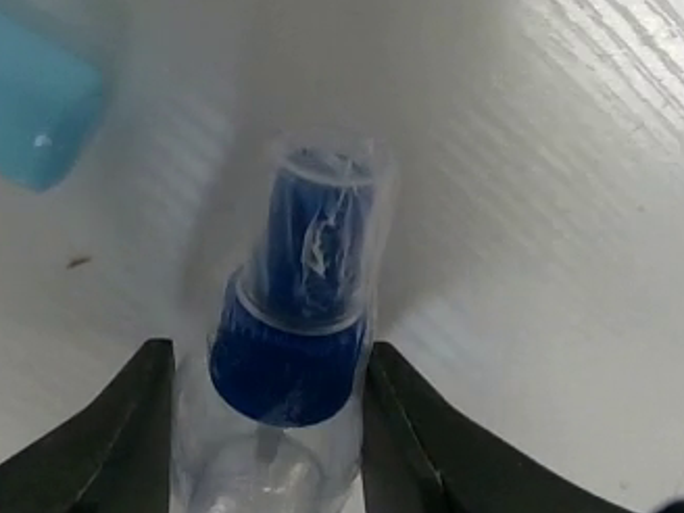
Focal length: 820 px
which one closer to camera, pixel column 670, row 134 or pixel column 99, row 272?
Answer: Pixel column 670, row 134.
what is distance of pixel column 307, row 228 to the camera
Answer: 113mm.
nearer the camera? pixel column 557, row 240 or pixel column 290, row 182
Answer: Pixel column 290, row 182.
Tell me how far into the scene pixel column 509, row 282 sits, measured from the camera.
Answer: 151mm.
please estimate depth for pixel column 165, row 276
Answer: 155mm.
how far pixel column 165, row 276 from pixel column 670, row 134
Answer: 92mm.
